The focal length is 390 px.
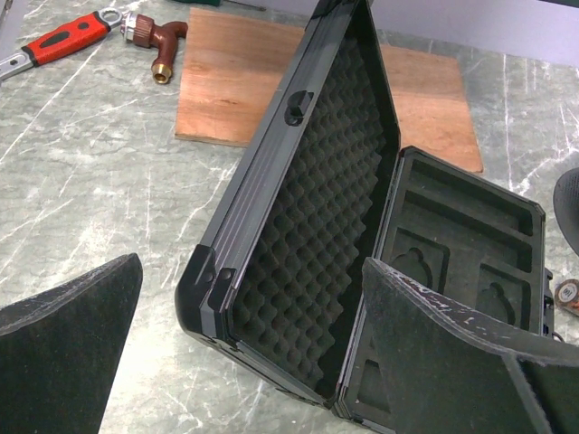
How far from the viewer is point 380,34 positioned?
2.181 ft

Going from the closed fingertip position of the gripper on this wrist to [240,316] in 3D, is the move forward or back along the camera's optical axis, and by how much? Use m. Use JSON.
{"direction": "forward", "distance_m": 0.109}

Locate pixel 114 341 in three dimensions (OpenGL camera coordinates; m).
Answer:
(-0.056, -0.040, -0.121)

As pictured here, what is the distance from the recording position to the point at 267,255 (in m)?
0.286

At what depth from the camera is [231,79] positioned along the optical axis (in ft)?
1.719

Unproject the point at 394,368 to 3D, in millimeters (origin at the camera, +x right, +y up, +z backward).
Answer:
(30, -43, -113)

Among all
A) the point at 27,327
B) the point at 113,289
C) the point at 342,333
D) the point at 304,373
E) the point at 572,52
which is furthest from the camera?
the point at 572,52

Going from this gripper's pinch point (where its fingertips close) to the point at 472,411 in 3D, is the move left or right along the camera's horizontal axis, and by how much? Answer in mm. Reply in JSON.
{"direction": "right", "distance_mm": 48}

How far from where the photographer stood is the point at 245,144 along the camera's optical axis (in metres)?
0.494

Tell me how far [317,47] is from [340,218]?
163mm

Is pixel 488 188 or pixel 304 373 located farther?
pixel 488 188

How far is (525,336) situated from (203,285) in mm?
171

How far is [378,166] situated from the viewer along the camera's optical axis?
1.593 ft

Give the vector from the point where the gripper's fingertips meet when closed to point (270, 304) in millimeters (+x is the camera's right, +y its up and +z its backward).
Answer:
(1, -48, -147)

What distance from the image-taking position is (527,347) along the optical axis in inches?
2.71

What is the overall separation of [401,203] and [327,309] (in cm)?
16.4

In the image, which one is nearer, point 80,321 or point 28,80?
point 80,321

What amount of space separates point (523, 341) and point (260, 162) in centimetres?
20.8

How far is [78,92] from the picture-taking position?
469mm

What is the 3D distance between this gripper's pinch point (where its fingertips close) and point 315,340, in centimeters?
23.5

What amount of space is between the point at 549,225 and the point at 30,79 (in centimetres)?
73.4

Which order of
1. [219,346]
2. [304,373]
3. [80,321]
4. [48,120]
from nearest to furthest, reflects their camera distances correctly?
1. [80,321]
2. [219,346]
3. [304,373]
4. [48,120]

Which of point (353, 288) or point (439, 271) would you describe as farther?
point (439, 271)

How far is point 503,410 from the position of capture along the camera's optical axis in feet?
0.209

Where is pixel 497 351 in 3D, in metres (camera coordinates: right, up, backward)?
(0.034, -0.022, -0.066)

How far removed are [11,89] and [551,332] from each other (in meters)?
0.711

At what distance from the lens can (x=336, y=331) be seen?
15.26 inches
